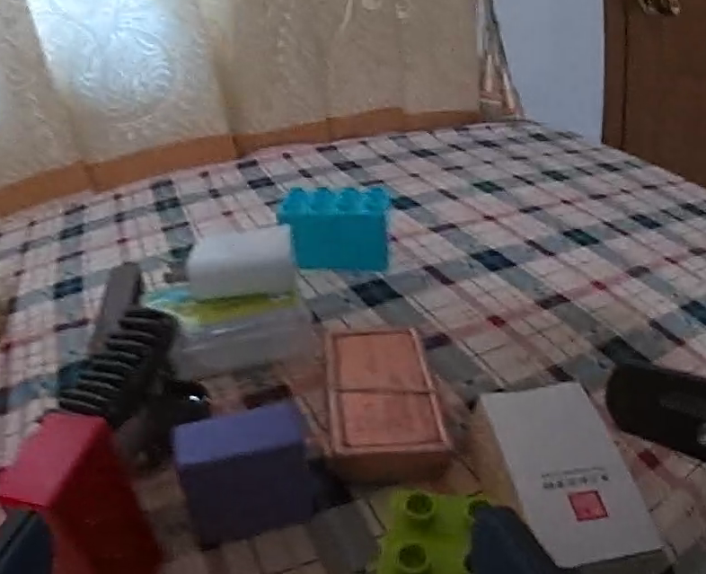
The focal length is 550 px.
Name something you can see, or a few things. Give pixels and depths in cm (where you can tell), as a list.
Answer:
- blue brick [339,234]: 31.4 cm
- white adapter [241,265]: 24.4 cm
- purple block [250,467]: 15.3 cm
- black comb [124,368]: 18.3 cm
- copper tin [384,404]: 20.0 cm
- clear case [250,332]

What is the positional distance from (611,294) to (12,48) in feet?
1.631

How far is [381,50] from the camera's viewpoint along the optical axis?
21.88 inches

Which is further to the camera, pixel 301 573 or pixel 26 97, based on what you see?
pixel 26 97

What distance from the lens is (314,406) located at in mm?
224

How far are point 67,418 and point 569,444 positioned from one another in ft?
0.506

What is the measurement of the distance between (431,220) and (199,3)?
0.297 metres

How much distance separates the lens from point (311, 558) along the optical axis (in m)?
0.159

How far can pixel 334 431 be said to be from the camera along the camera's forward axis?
0.615ft

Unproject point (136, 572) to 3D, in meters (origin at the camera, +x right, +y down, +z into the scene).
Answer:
(-0.063, 0.085, 0.138)

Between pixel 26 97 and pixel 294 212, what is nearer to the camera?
pixel 294 212

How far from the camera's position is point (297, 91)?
0.543 meters

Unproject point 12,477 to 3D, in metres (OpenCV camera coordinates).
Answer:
(-0.082, 0.045, 0.109)

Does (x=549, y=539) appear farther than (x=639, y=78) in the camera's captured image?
No

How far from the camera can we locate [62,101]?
0.439m

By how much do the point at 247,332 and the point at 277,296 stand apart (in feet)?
0.077

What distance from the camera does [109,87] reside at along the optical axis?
45.1 cm

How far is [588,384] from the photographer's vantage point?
0.758ft
